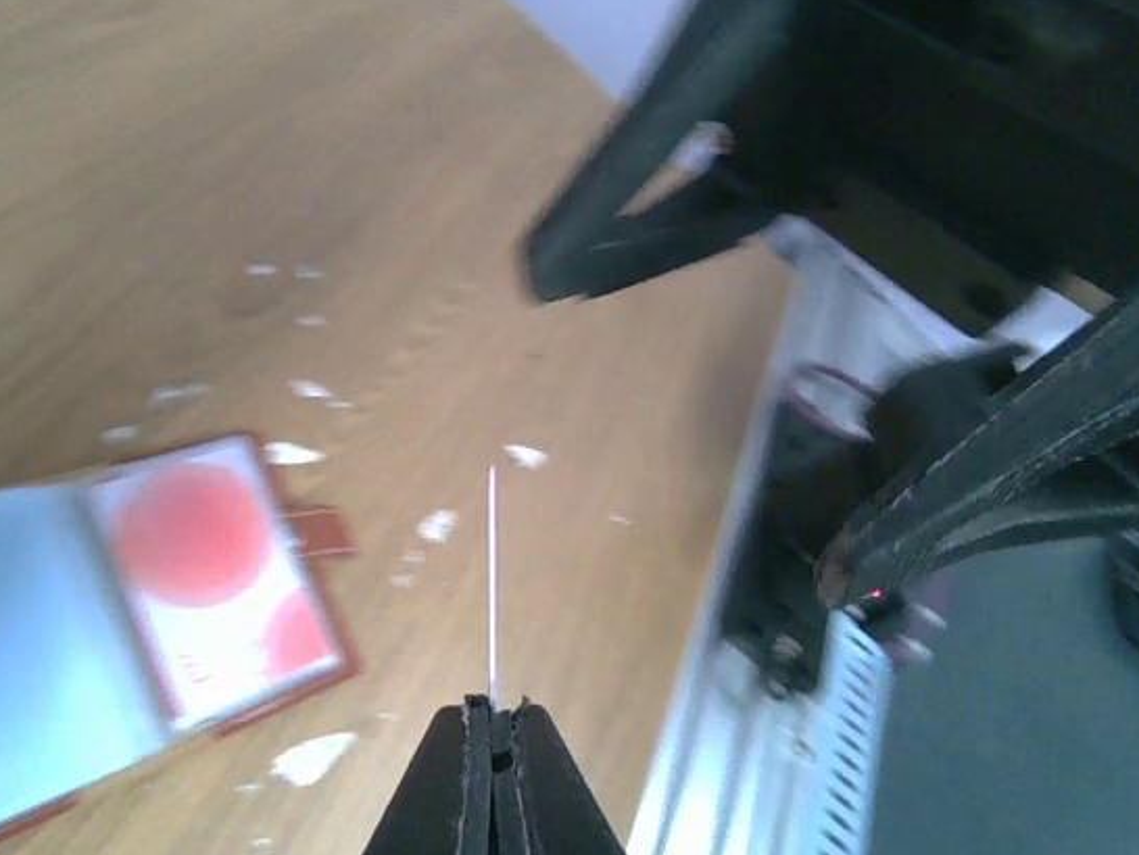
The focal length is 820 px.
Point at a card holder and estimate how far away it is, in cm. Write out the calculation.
Pixel: (30, 641)
Endpoints: (41, 484), (108, 775)
Size in the image = sqrt((108 - 41)^2 + (775 - 484)^2) = 299 px
Real size ≈ 9.6 cm
Distance from the camera = focal length * real size / size in the image = 820 * 9.6 / 299 = 26.3 cm
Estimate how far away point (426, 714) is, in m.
0.316
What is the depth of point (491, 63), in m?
0.535
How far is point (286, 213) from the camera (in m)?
0.387
